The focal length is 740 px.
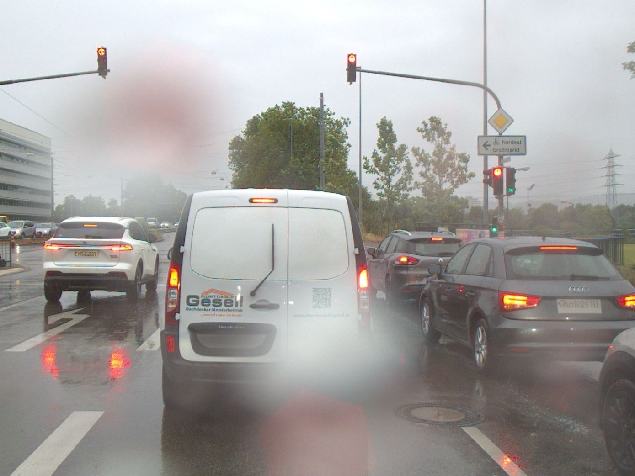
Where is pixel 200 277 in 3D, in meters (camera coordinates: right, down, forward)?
(-0.92, 0.30, 5.74)

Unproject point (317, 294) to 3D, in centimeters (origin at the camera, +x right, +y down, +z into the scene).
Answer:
(0, 42, 578)

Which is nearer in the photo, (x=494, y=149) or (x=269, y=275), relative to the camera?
(x=269, y=275)

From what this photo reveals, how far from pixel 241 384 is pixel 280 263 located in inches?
36.8

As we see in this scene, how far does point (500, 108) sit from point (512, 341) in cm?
1724

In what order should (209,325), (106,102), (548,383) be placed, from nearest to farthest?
(209,325)
(548,383)
(106,102)

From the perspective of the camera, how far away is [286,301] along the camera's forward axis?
574 cm

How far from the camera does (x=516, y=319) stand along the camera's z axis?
7445 millimetres

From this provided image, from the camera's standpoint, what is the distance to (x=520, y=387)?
7404mm

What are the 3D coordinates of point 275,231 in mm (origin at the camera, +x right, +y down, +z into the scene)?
(-327, -51, 5756)

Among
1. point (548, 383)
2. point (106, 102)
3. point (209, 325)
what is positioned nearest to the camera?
point (209, 325)

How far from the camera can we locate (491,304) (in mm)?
7556

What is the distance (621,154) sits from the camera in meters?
22.5

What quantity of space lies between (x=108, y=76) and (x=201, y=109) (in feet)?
58.7

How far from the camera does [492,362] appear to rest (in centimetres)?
745

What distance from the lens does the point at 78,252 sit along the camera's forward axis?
45.6 ft

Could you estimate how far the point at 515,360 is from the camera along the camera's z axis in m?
7.53

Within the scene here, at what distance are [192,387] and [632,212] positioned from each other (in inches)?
785

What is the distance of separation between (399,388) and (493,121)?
746 inches

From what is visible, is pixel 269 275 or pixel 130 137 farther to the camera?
pixel 130 137

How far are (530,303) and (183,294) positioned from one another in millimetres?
3753

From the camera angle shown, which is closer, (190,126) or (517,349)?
(190,126)

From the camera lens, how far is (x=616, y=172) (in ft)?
74.2
